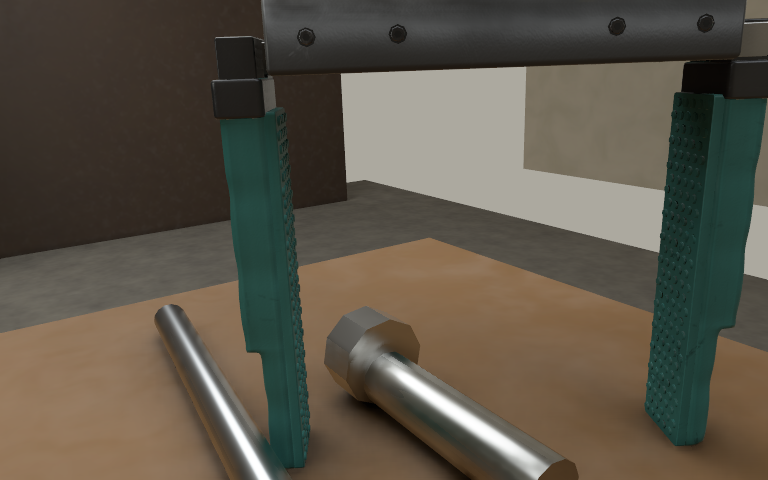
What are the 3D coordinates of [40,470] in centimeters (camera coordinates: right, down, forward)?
(-12.0, 8.1, 21.1)

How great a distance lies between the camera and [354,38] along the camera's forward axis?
0.16 meters

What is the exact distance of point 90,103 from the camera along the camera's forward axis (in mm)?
3711

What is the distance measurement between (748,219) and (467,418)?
0.11m

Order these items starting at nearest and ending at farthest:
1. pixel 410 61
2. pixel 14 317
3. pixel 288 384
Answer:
pixel 410 61, pixel 288 384, pixel 14 317

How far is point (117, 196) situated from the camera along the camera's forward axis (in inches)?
153.94

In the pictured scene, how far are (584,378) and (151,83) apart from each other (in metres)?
4.09

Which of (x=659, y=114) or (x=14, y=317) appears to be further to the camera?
(x=659, y=114)

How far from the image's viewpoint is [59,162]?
12.092ft

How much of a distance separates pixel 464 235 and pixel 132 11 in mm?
2483

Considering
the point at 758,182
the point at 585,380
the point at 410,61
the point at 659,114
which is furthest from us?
the point at 659,114

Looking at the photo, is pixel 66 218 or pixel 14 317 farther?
pixel 66 218

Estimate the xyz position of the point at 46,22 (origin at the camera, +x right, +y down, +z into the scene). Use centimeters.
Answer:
(-195.9, -126.2, 349.8)

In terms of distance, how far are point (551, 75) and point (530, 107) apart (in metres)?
0.39

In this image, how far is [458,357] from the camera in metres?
0.28

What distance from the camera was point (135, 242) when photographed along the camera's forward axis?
12.690ft

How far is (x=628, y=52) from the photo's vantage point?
0.16m

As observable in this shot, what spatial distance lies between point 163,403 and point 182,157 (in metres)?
4.09

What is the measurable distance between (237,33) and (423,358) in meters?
4.23

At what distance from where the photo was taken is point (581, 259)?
10.575 ft

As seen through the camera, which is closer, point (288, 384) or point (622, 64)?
point (288, 384)

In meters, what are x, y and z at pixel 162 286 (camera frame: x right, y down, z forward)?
(-1.118, 0.235, 3.042)

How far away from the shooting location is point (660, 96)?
4705 mm
